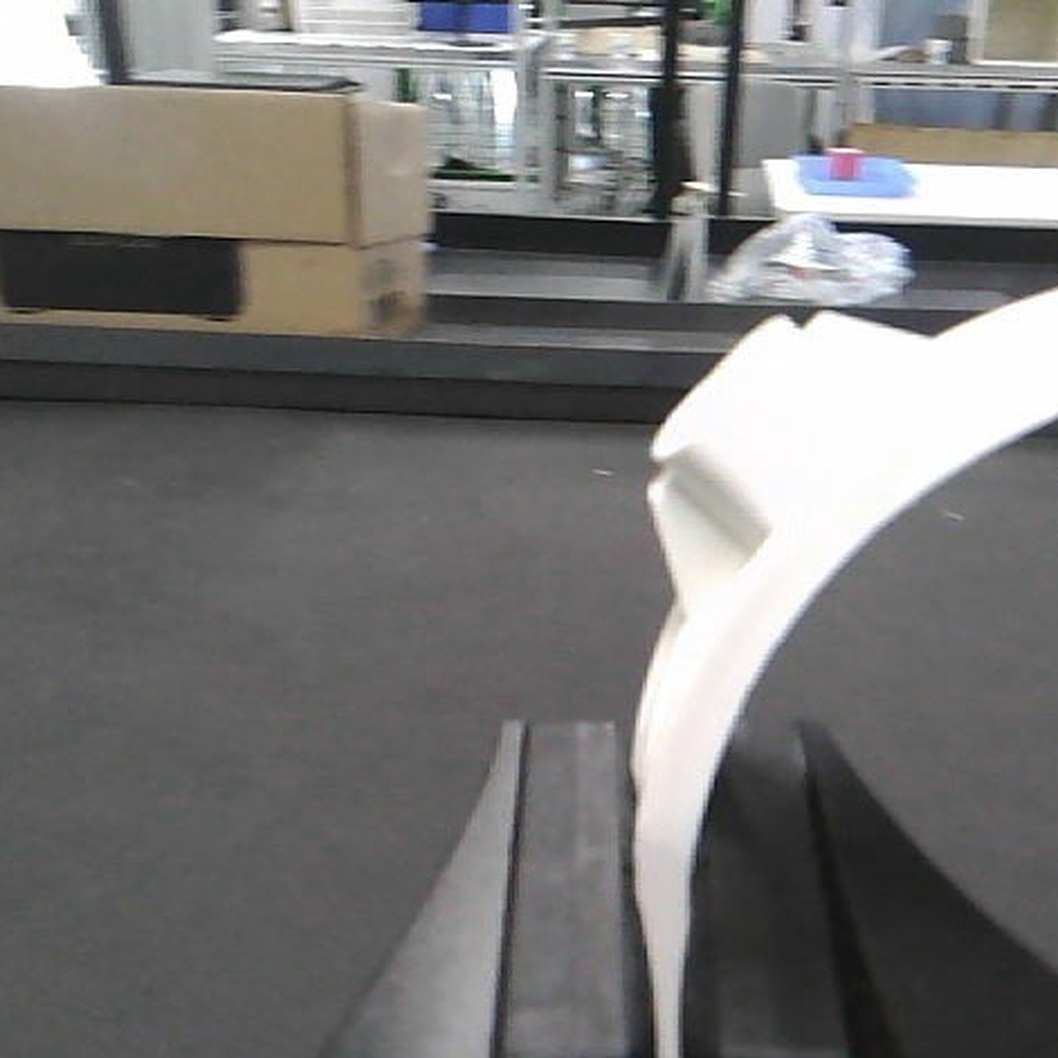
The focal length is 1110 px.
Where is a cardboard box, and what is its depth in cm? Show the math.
Location: (84, 158)
Edges: (181, 233), (188, 90)
Size in pixels = √((188 − 181)² + (233 − 90)²) = 143 px
True size ≈ 12.8 cm
Depth = focal length × true size / size in pixels = 1110 × 12.8 / 143 = 99.4 cm
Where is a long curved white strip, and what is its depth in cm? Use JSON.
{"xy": [827, 425], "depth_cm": 9.5}
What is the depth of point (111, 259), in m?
1.045
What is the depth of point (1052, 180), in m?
2.301
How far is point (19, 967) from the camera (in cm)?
50.7
